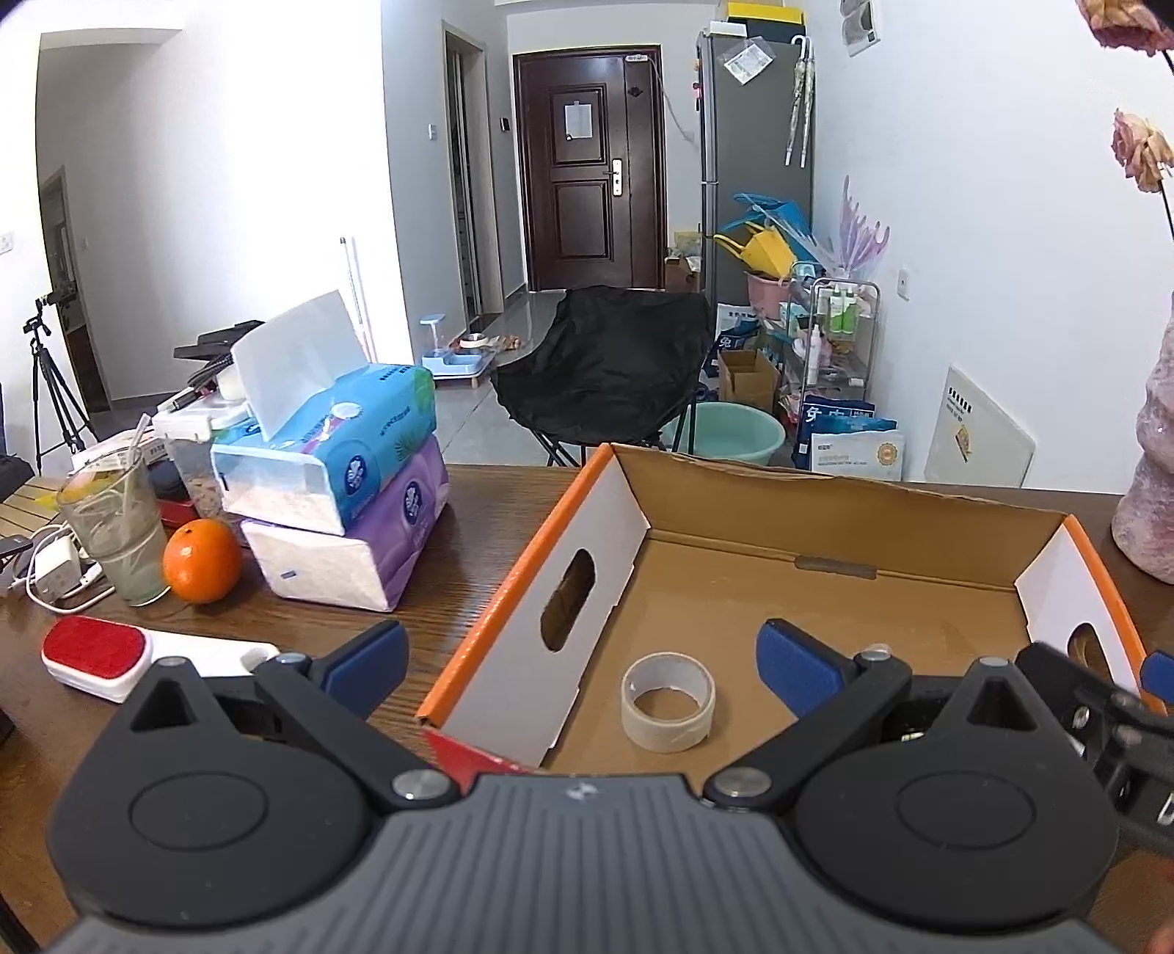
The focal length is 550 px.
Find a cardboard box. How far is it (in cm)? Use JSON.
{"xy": [748, 376], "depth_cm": 200.6}
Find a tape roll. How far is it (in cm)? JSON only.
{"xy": [662, 671], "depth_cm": 26.3}
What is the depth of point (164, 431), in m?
0.33
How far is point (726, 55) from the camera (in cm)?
201.0
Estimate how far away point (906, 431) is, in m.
1.46
